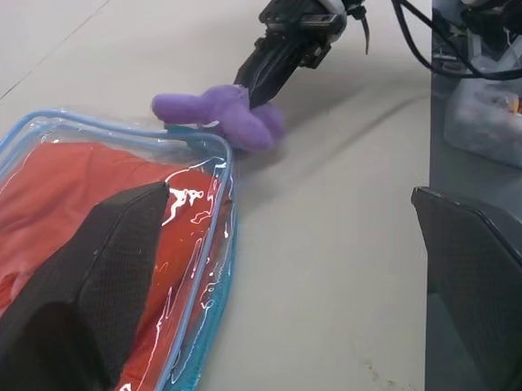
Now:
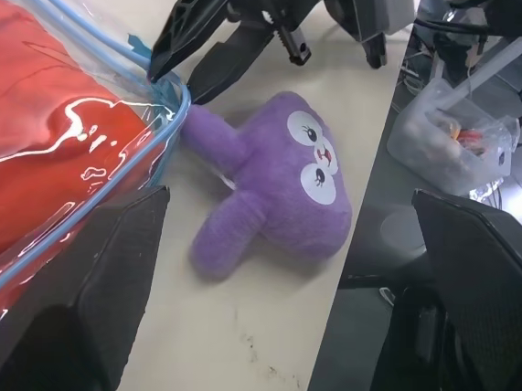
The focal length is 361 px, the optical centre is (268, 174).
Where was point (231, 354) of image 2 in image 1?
[354, 375]
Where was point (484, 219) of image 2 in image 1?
on the gripper
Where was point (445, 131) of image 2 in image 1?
[502, 106]
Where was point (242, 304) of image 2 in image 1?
[352, 333]
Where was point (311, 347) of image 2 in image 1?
[419, 358]
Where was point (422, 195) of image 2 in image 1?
on the gripper
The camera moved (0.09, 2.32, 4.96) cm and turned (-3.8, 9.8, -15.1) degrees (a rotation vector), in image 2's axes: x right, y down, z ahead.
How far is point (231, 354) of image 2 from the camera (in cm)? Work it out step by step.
Match in image 1: (354, 375)
Lens distortion: small
Corrected for the turn = (354, 375) rotated by (3.8, -9.8, 15.1) degrees = (240, 349)
Parallax in x = 240 - 231 = 9 px, too small to triangulate
Depth ~ 17.4 cm
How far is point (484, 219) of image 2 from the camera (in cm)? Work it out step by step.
Match in image 1: it moves with the camera, so can't triangulate
Depth ~ 7.4 cm
